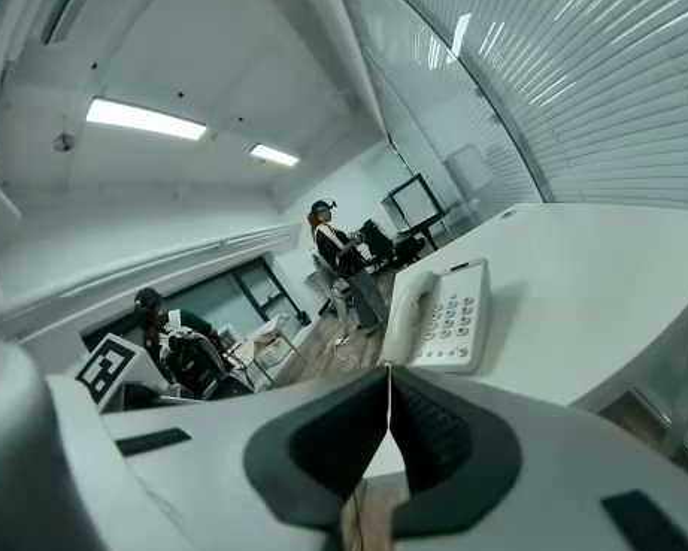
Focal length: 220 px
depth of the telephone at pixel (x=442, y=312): 0.35 metres.
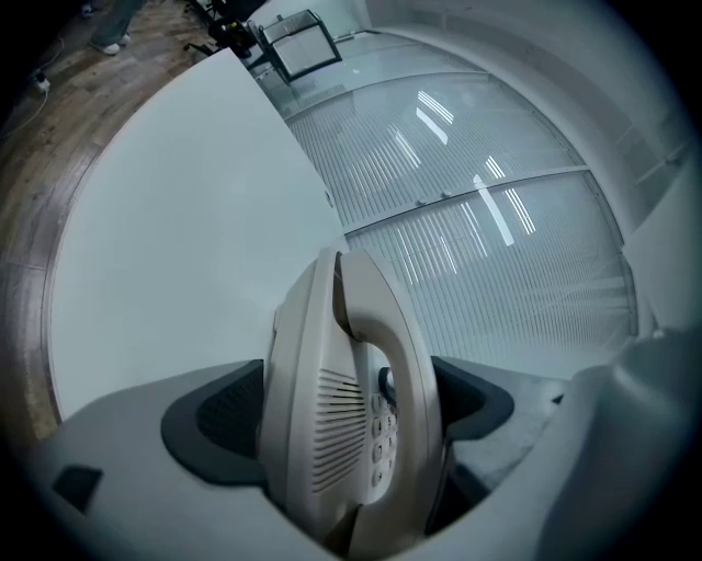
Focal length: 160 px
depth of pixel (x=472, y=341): 0.50 metres.
